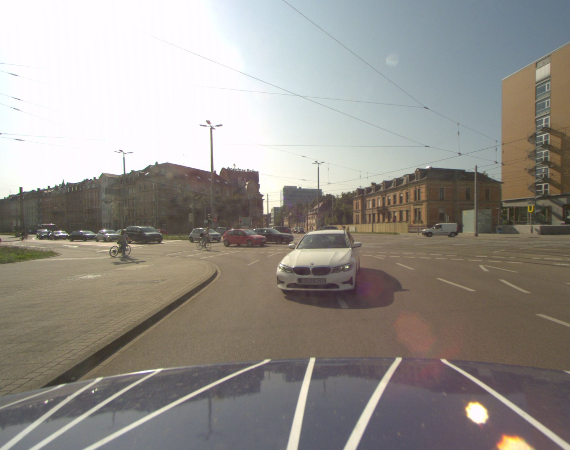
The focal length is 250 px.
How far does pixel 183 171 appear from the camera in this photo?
251 feet

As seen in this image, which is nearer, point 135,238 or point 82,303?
point 82,303

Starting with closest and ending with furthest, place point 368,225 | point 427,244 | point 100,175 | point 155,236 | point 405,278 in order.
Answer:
point 405,278 < point 427,244 < point 155,236 < point 368,225 < point 100,175

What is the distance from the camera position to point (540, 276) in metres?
7.09

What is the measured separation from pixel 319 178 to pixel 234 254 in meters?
36.1

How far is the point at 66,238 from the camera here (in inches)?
1776

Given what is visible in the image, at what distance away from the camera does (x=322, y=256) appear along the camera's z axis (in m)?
6.48

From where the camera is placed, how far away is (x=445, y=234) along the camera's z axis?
31.0m

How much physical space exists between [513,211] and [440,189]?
40.4m

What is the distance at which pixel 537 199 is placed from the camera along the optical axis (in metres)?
51.5

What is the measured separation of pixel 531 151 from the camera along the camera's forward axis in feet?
165

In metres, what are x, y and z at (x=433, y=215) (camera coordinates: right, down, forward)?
(30.78, -1.92, 49.30)

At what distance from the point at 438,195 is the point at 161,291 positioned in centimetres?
5571

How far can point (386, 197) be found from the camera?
6554 centimetres

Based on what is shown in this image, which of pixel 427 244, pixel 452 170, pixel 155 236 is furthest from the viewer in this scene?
pixel 452 170

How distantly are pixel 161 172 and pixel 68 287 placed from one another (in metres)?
69.4

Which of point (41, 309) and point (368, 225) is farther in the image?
point (368, 225)

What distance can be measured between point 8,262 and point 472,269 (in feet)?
68.3

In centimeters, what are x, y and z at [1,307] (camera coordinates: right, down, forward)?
(-635, 188, 654)

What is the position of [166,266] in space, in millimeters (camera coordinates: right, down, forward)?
(-5256, 1914, 12234)

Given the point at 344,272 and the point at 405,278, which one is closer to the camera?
the point at 344,272

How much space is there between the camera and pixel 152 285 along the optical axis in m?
8.00

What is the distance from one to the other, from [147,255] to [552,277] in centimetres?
2074
